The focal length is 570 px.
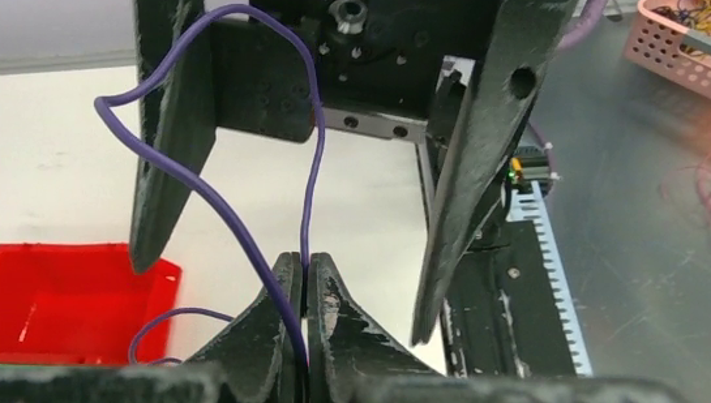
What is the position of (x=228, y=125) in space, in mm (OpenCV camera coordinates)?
(-52, -31, 227)

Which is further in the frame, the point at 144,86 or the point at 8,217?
the point at 8,217

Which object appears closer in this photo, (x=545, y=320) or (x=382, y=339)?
(x=382, y=339)

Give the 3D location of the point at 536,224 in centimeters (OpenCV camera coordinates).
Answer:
(19.6, 2.5, 63.2)

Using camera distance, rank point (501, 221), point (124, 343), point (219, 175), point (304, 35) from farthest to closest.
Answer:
point (219, 175) → point (501, 221) → point (124, 343) → point (304, 35)

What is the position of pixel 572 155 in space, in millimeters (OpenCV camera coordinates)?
(253, -54, 681)

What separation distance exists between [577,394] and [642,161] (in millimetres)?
718

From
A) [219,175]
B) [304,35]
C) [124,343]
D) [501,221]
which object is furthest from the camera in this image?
[219,175]

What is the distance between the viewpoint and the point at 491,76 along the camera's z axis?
0.164 meters

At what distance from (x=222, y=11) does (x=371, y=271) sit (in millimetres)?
447

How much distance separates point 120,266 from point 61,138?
25.7 cm

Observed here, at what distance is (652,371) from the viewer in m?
0.551

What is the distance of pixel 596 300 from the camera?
1.926 feet

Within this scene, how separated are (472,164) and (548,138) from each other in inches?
22.29

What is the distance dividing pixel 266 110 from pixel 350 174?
0.453m

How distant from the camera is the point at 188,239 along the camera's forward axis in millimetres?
628

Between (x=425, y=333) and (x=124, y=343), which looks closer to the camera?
(x=425, y=333)

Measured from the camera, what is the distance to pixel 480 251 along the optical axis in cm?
61.4

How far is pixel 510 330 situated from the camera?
1.868ft

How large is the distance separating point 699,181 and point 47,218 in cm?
75.4

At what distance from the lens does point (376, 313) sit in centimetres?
58.2

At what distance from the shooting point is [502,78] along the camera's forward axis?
0.164 meters

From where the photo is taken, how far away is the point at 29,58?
838 millimetres
